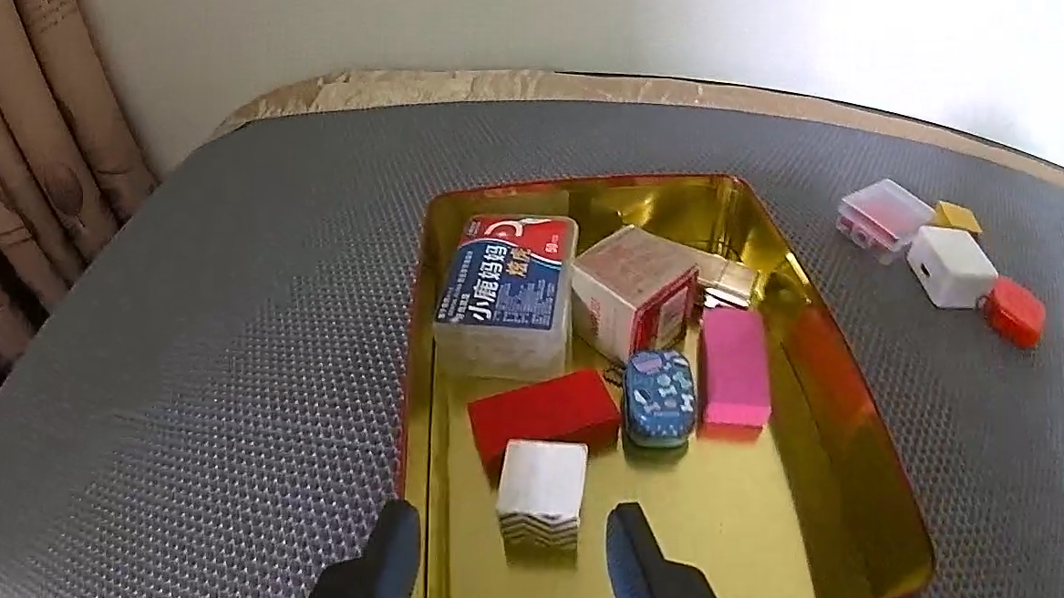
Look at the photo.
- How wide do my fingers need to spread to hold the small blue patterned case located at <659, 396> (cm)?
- 2.9 centimeters.
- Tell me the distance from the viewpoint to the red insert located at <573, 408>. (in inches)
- 8.9 inches.
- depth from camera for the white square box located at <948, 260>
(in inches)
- 10.1 inches.
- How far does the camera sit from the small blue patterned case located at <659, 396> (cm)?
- 21.9 centimeters.
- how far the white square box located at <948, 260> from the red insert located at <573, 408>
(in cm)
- 25.3 centimeters.
